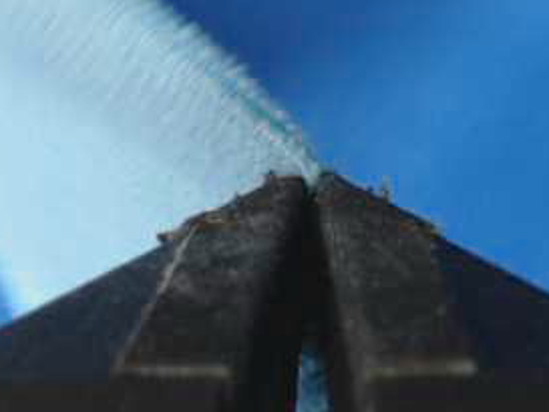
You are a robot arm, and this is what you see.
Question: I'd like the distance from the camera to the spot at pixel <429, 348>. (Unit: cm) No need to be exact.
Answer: Somewhere near 9 centimetres.

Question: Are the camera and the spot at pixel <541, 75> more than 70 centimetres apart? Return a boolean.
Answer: False

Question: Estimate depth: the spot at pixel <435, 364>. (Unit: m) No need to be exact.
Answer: Looks like 0.08 metres.

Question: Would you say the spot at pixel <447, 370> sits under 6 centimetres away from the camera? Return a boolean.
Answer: False

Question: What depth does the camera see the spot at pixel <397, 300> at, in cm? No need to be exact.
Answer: The spot at pixel <397, 300> sits about 10 centimetres away.

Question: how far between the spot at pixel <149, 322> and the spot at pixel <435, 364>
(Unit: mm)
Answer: About 21 millimetres, straight-line.

